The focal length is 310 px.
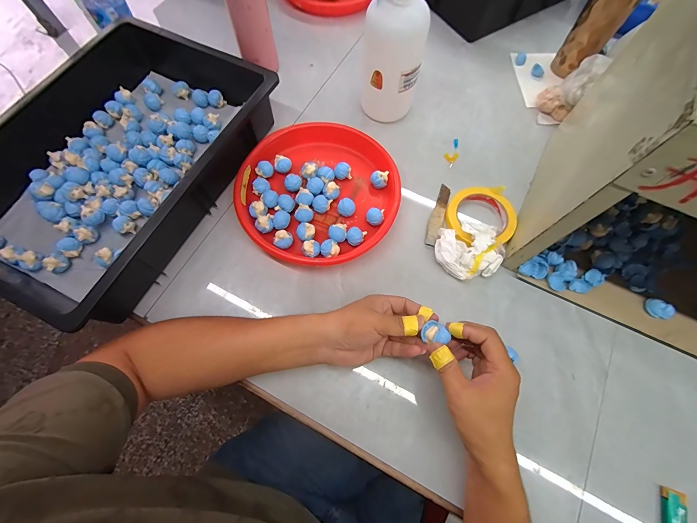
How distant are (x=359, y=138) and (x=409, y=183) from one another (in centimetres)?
11.1

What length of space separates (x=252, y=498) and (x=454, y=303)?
37.9 cm

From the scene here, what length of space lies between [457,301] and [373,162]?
0.259 m

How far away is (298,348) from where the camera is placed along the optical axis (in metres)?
0.363

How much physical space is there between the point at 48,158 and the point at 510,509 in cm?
77.3

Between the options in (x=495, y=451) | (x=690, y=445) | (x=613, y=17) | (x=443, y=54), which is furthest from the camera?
(x=443, y=54)

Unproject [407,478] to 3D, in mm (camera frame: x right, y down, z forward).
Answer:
(72, 265, 377)

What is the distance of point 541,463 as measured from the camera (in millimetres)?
378

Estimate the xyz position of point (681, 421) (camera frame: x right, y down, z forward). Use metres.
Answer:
(0.425, 0.204, 0.394)

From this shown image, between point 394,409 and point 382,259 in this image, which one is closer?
point 394,409

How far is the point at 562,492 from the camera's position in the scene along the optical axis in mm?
361

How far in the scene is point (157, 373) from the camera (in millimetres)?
346

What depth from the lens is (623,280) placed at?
44.5cm

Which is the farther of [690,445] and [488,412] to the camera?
[690,445]

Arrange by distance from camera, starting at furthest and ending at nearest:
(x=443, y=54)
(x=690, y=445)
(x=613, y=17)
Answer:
1. (x=443, y=54)
2. (x=613, y=17)
3. (x=690, y=445)

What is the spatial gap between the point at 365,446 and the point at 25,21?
1035 millimetres

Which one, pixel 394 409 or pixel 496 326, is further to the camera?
pixel 496 326

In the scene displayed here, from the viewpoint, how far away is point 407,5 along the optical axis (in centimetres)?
41.9

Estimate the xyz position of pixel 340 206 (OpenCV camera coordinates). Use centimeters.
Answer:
(-1.3, -8.6, 48.0)

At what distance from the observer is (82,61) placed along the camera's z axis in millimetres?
482

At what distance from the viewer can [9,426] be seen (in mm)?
240

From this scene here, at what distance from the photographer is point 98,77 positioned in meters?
0.507

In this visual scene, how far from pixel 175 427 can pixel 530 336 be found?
1.108m
